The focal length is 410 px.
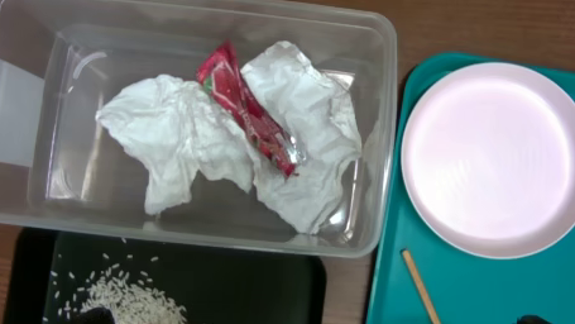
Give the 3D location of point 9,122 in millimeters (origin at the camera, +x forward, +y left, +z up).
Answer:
(358, 230, 33)

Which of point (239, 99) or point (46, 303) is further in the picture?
point (46, 303)

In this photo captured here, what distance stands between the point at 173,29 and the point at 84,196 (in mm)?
181

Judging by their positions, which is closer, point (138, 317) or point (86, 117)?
point (138, 317)

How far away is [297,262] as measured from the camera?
0.391 meters

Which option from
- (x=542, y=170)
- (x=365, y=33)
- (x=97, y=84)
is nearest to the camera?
(x=365, y=33)

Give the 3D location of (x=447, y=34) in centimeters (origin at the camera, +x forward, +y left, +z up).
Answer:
(41.8, -16.5, 13.0)

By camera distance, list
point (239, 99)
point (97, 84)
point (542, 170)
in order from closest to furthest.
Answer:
point (239, 99), point (542, 170), point (97, 84)

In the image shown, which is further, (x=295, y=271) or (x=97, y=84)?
(x=97, y=84)

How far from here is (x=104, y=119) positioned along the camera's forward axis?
39.7 centimetres

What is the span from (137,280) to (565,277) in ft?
1.366

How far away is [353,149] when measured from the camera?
0.380 metres

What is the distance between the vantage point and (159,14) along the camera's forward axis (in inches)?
13.72

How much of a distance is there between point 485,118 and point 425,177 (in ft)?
0.288

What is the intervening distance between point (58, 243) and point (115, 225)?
103 mm

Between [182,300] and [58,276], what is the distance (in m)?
0.120

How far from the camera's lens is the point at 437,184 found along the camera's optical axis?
39.2 cm

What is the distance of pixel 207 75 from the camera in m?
0.378

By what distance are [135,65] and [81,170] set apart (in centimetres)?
11.6

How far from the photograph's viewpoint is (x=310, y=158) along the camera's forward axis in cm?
38.9

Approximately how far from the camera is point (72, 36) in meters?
0.403

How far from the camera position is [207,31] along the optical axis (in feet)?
1.201

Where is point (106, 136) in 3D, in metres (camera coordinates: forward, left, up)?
(0.416, 0.176, 0.025)
